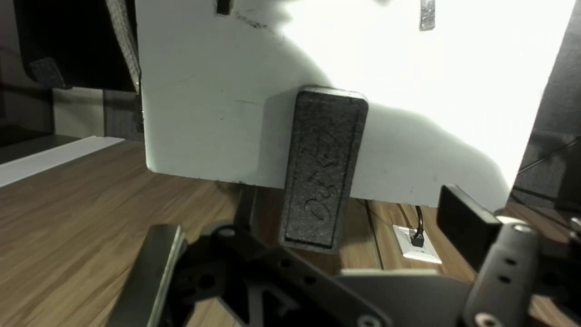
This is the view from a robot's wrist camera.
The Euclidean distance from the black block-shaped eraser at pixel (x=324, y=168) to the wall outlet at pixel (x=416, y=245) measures 67.3 centimetres.
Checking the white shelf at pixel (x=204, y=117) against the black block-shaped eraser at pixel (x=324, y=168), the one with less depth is the black block-shaped eraser.
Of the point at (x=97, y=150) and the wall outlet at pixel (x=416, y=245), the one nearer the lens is the wall outlet at pixel (x=416, y=245).
